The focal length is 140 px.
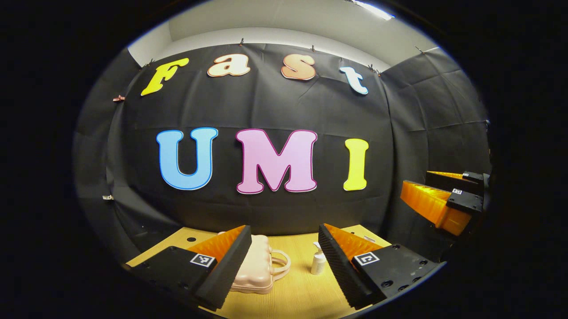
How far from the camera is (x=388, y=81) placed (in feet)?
2.459

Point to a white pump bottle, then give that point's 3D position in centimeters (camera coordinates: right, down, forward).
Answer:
(318, 261), at (10.9, 35.1, 32.9)

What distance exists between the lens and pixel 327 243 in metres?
0.100

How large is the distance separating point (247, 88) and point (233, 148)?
0.356 m

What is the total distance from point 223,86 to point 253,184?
0.597 metres

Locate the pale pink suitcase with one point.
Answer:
(257, 270)

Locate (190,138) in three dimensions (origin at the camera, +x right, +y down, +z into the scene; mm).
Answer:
(-447, -130, 569)

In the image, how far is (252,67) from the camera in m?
0.619

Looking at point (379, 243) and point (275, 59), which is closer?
point (379, 243)

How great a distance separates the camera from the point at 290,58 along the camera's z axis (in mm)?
645

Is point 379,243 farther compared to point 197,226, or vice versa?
point 197,226

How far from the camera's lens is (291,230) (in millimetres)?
664

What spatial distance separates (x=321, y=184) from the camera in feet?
2.169

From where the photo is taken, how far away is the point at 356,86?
692 mm

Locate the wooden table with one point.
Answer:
(293, 297)

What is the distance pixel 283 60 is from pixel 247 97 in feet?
1.210

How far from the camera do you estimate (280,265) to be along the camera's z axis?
0.399 meters

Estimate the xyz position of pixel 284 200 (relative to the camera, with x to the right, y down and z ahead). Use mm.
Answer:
(7, 206, 649)

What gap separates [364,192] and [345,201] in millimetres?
142
